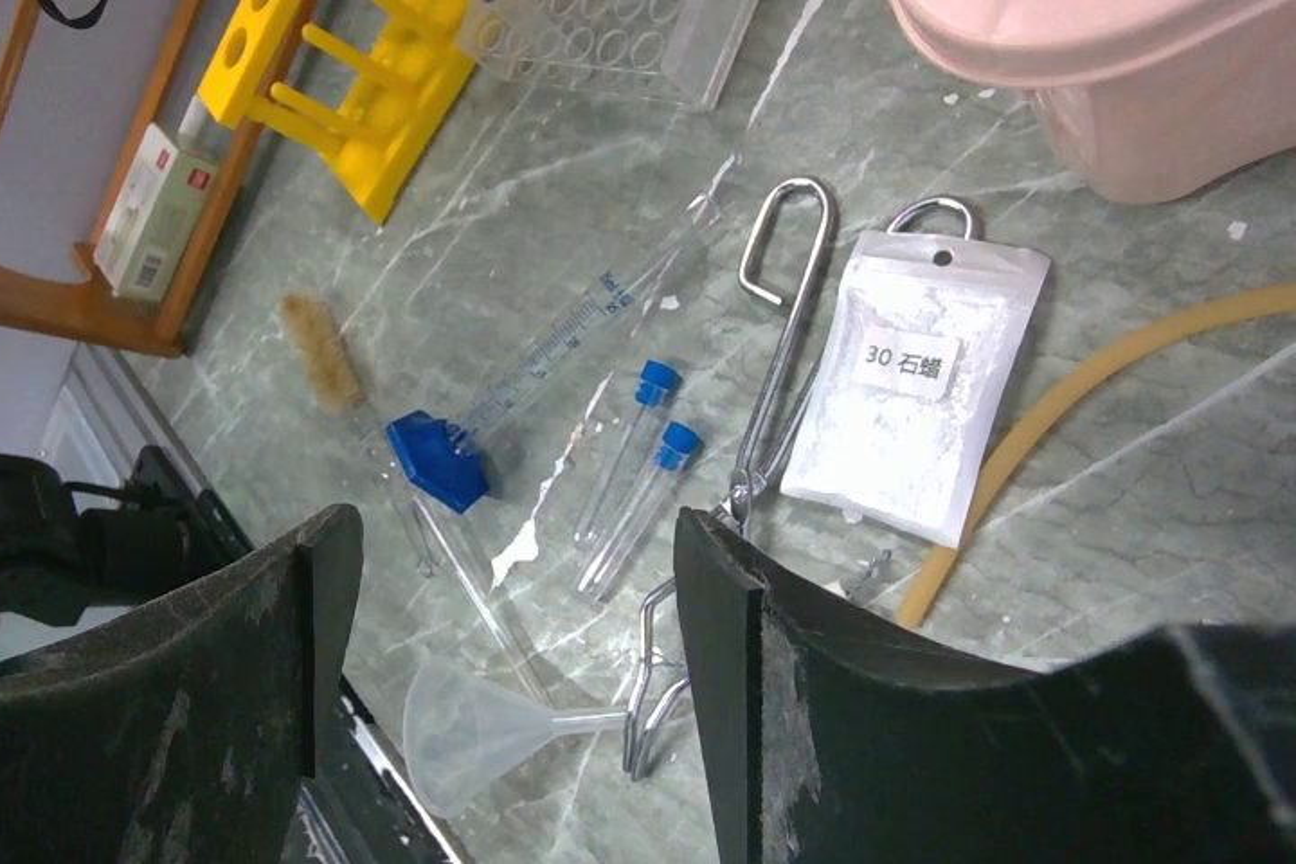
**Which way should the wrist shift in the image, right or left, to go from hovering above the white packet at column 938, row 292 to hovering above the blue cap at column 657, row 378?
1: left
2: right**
1

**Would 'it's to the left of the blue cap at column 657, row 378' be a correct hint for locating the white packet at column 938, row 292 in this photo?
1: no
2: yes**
1

